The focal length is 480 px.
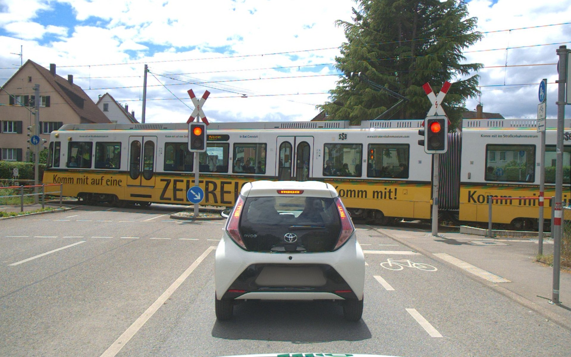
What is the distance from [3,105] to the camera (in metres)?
52.4

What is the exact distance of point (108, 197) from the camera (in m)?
22.3

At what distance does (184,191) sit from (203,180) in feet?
3.36

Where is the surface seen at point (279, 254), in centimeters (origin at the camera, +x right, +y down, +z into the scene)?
(-11, 77, 493)

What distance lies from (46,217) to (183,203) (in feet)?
17.5

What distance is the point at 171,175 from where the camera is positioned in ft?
67.5

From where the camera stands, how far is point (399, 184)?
1699cm

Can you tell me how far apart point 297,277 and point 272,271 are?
0.28 m

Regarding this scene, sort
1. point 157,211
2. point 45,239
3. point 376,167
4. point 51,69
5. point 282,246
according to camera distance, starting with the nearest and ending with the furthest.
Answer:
point 282,246, point 45,239, point 376,167, point 157,211, point 51,69

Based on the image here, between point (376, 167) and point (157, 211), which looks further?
point (157, 211)

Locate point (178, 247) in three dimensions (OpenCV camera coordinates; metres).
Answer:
(-2.41, 1.49, 10.40)

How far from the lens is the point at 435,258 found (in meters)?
9.61

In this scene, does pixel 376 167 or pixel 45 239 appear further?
pixel 376 167

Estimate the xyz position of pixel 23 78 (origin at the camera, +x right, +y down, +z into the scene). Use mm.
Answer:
(-29206, -10126, 52606)

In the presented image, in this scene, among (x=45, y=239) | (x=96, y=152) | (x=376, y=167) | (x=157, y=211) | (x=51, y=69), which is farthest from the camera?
(x=51, y=69)

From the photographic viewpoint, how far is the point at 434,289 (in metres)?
6.77

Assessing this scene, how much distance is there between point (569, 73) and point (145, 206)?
20.3 m

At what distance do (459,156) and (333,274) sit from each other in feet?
41.7

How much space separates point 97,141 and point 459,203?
16.0 m

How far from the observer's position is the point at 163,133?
20884mm

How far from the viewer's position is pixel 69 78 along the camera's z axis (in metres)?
64.4

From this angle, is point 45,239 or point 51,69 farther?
point 51,69

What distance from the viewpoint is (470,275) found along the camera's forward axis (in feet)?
25.7
